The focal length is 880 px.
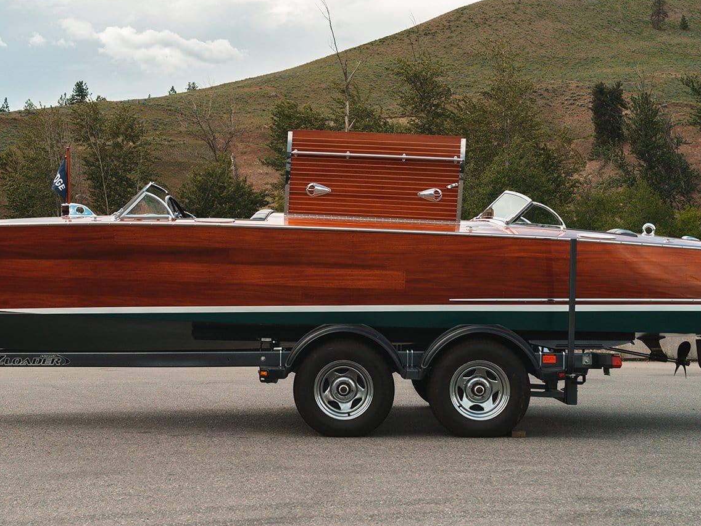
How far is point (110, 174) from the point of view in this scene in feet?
188

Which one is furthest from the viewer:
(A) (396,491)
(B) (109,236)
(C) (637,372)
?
(C) (637,372)

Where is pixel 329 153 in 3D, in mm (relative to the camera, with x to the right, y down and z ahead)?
(-195, -979, 7879)

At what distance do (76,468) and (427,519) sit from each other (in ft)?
8.69

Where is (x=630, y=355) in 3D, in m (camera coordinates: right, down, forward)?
(2.75, 0.92, 8.90)

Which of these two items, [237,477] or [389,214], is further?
[389,214]

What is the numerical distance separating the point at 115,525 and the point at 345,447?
2635mm

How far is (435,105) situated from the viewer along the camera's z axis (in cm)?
5247

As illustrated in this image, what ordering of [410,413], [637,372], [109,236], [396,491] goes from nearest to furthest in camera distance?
[396,491], [109,236], [410,413], [637,372]

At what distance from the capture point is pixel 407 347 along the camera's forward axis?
8.15m

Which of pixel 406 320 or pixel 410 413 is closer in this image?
pixel 406 320

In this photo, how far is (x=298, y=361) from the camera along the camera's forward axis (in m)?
7.46

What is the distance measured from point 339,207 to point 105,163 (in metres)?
53.0

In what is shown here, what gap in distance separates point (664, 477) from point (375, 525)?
2.46 metres

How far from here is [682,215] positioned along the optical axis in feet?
134

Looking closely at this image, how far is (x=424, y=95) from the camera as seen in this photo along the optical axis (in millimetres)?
52491

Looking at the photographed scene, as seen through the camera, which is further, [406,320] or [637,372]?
[637,372]

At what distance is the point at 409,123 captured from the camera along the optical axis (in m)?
51.9

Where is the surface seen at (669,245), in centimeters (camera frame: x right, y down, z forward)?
(280, -15, 800)

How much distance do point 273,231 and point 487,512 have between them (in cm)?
322

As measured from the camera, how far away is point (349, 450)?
6919 millimetres

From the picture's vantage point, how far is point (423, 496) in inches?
216

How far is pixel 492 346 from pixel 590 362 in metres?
0.93
